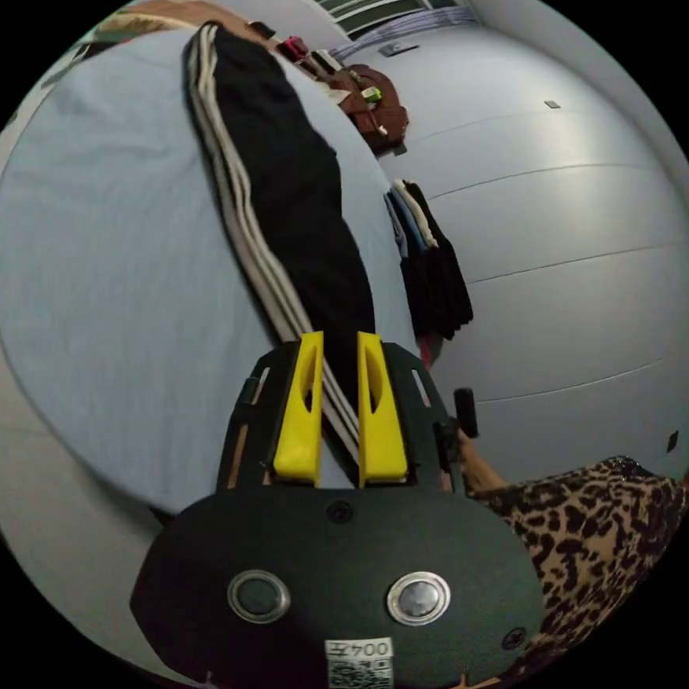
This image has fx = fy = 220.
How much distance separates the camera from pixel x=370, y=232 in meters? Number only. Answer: 0.545
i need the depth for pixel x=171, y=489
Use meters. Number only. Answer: 0.113
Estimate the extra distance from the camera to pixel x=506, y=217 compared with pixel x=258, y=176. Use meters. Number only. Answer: 0.627
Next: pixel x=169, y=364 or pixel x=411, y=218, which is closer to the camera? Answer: pixel x=169, y=364
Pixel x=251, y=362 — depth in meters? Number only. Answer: 0.201
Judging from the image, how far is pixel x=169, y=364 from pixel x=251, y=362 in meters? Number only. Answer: 0.078
